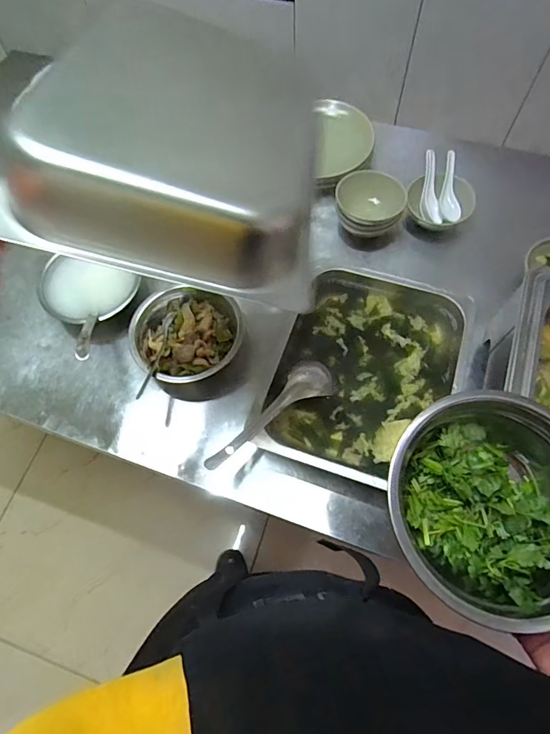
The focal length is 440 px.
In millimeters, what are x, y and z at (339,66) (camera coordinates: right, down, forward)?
(221, -1035, 1500)

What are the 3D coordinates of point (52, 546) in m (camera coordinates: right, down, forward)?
(-0.686, 0.554, 1.345)

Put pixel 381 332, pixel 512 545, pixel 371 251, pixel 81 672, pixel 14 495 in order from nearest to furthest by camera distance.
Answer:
pixel 512 545 < pixel 381 332 < pixel 371 251 < pixel 81 672 < pixel 14 495

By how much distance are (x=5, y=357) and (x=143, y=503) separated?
0.86 m

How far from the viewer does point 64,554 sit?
1346 millimetres

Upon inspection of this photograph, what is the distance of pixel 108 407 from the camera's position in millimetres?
675

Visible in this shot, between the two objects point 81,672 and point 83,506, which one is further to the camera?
point 83,506

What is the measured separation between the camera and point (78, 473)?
56.39 inches

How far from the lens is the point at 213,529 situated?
1385 mm

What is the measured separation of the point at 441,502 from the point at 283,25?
5.421 feet

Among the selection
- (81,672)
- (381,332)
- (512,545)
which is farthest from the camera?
(81,672)

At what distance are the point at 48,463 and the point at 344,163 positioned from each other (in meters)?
1.27

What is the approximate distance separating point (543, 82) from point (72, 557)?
2.12m

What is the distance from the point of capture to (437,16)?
131.1 centimetres

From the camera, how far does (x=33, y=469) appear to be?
1403mm

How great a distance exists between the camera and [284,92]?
5.302 feet

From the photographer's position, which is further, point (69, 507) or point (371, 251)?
point (69, 507)

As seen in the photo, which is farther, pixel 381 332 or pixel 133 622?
pixel 133 622

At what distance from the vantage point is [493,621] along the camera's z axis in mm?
299

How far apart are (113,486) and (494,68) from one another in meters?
1.85

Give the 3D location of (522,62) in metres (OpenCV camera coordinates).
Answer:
(0.779, -0.958, 1.369)

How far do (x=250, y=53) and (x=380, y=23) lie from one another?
18.32 inches

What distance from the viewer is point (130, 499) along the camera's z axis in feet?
4.71
